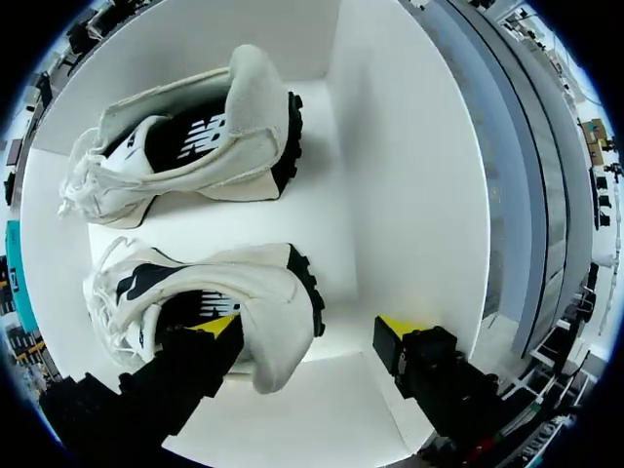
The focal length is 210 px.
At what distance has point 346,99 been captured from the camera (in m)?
0.135

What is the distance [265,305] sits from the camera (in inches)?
3.68

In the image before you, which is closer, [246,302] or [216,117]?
[246,302]

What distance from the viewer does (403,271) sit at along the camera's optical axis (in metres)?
0.100

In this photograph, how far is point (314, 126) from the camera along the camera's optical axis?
0.576 feet

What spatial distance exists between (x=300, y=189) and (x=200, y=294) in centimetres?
12.7

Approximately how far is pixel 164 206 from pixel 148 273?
82 mm

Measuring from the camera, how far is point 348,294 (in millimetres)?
188

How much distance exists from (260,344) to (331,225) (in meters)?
0.126

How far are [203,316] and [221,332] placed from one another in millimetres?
97

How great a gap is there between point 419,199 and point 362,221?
0.081m

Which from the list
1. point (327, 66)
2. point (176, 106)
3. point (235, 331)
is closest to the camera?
point (235, 331)

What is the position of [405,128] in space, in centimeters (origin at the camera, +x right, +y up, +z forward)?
(4.2, 4.9, 7.4)

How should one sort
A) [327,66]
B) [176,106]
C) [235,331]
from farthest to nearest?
[327,66] → [176,106] → [235,331]

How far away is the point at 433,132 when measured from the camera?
0.187ft

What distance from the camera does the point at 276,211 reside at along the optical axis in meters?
0.181

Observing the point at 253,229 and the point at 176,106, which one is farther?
the point at 253,229

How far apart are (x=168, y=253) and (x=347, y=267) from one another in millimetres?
184

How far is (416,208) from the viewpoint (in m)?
0.080

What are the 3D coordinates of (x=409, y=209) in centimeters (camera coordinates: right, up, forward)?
(4.6, 1.4, 8.7)

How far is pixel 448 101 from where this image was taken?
0.144 feet

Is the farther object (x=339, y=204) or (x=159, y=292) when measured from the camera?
(x=339, y=204)

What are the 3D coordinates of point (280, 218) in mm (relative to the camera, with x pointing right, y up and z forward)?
(-26, 18, 181)
